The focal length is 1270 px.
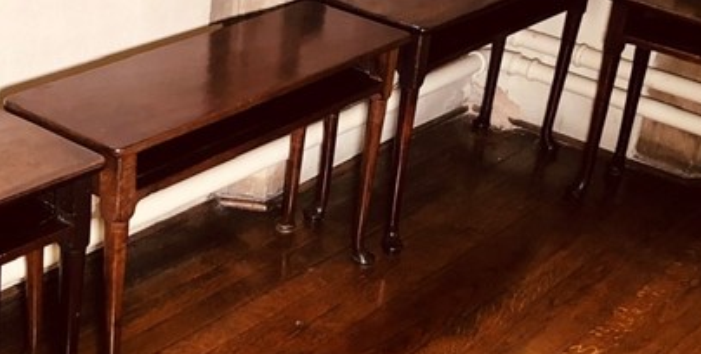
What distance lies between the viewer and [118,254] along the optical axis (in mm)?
2790

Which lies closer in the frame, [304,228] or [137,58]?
[137,58]

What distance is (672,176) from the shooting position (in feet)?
15.7

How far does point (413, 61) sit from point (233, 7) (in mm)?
574

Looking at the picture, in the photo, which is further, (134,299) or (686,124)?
(686,124)

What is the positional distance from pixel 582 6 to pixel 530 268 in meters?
1.08

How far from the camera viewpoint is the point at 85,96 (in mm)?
2913

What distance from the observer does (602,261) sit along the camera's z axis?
4.10 m

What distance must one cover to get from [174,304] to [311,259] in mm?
519

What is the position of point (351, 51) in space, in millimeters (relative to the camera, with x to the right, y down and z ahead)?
(0, -330, 3390)

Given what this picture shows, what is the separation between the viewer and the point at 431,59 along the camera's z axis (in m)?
3.77

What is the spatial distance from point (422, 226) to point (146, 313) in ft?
3.54

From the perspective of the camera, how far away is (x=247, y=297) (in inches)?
143

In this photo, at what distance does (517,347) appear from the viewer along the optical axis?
3.56 metres

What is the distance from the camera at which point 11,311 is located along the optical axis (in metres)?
3.41

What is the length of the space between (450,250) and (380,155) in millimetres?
729

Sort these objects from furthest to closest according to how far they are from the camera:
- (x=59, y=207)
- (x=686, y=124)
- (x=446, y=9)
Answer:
(x=686, y=124), (x=446, y=9), (x=59, y=207)

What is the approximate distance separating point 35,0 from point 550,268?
180 cm

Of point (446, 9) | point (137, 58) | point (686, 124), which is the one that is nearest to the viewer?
point (137, 58)

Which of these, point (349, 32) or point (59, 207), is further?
point (349, 32)

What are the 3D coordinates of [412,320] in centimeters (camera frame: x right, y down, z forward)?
(17, 41, 363)

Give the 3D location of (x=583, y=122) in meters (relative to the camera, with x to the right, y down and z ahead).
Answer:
(0.90, -0.21, 5.02)

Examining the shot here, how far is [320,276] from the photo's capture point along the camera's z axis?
380 cm
